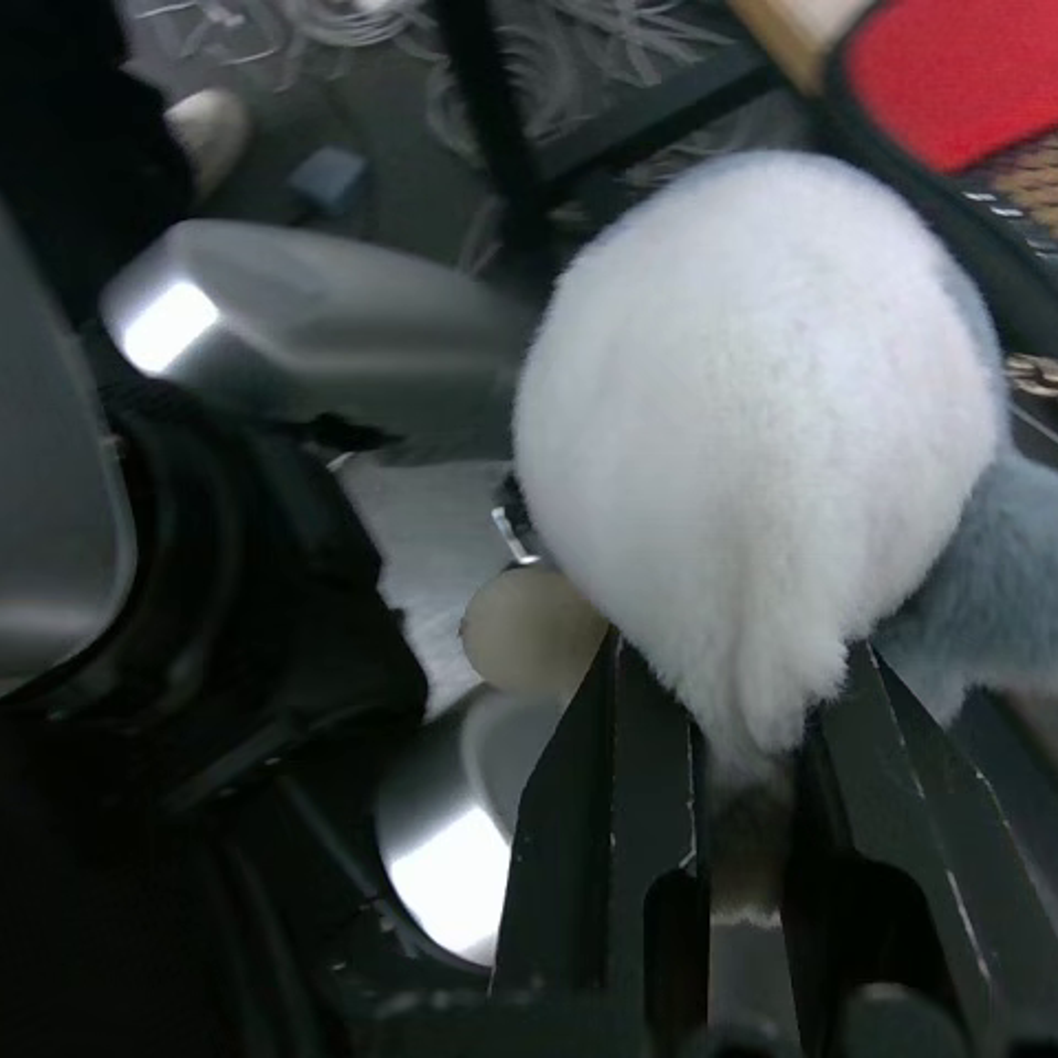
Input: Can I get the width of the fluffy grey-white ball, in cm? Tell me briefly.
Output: Roughly 4.5 centimetres.
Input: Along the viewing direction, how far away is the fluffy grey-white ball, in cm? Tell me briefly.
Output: 6.5 centimetres or so.
